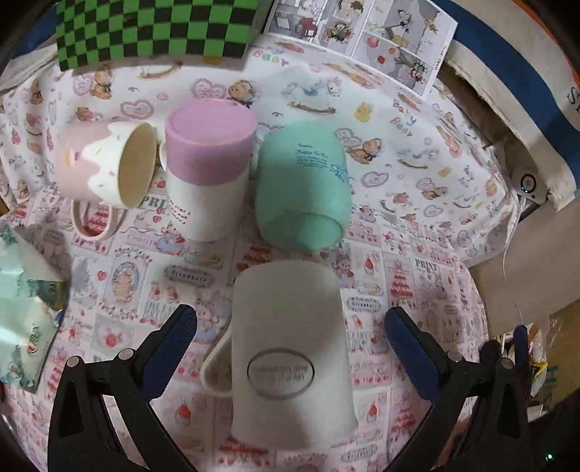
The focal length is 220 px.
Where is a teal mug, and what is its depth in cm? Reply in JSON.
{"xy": [303, 192], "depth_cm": 15.7}
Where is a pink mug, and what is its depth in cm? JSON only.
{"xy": [105, 163], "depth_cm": 12.2}
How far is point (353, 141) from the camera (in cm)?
19.2
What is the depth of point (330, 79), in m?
0.138
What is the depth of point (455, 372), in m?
0.051
